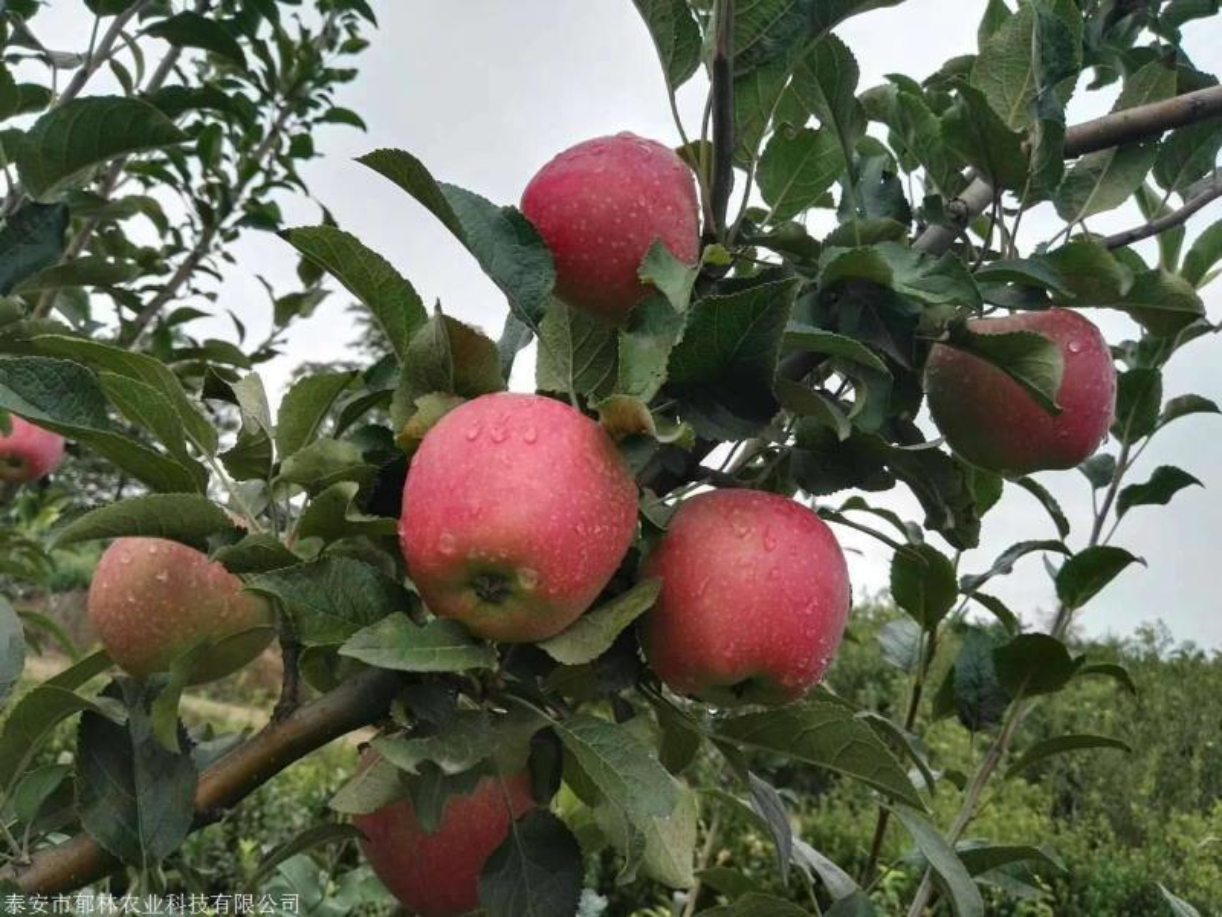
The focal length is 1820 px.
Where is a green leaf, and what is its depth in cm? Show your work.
Location: (824, 743)
Edges: (730, 717), (920, 798)
Size in the image = sqrt((920 - 730)^2 + (798 - 717)^2) = 207 px
Actual size: about 7.2 cm
Depth = focal length * actual size / size in the image = 1820 * 7.2 / 207 = 63.3 cm
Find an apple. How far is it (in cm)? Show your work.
Location: (515, 514)
Edges: (484, 636), (549, 398)
Size in the image = sqrt((549 - 484)^2 + (636 - 398)^2) = 247 px
Actual size: about 8.0 cm
Depth = focal length * actual size / size in the image = 1820 * 8.0 / 247 = 58.9 cm
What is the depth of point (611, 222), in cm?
63.4
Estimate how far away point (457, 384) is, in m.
0.642
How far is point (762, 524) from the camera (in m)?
0.642
